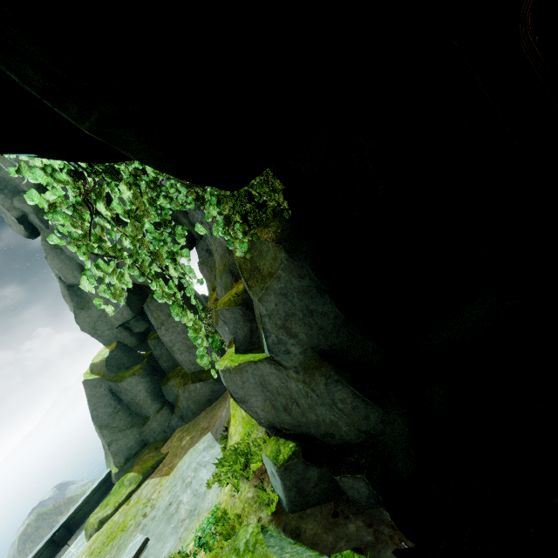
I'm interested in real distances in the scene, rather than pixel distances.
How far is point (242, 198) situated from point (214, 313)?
5045mm

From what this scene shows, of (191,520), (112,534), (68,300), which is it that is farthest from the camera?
(68,300)

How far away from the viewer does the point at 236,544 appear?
15.2ft

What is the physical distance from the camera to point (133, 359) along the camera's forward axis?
1761 centimetres

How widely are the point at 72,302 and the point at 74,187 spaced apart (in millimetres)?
17098

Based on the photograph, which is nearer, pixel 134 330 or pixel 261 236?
pixel 261 236

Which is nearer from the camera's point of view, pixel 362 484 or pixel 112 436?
pixel 362 484

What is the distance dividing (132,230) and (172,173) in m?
1.66

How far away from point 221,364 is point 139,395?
510 inches

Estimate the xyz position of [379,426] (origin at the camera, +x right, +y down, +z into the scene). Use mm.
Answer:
(1722, 2526, 4770)

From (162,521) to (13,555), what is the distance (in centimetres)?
5337

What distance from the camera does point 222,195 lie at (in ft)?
15.9

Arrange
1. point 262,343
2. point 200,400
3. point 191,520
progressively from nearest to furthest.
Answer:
point 262,343, point 191,520, point 200,400

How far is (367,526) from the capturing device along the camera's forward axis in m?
4.50

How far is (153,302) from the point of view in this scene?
1616 centimetres

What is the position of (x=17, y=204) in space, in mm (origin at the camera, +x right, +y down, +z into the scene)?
(-14280, -4077, 15258)

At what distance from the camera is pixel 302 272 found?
183 inches

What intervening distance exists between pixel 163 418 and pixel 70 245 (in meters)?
16.2

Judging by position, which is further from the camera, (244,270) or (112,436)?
(112,436)

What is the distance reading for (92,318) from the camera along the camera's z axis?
55.7ft

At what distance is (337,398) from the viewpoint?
4836mm

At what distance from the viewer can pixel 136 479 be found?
41.5ft

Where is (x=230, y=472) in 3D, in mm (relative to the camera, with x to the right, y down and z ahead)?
(-1096, 4375, 6320)
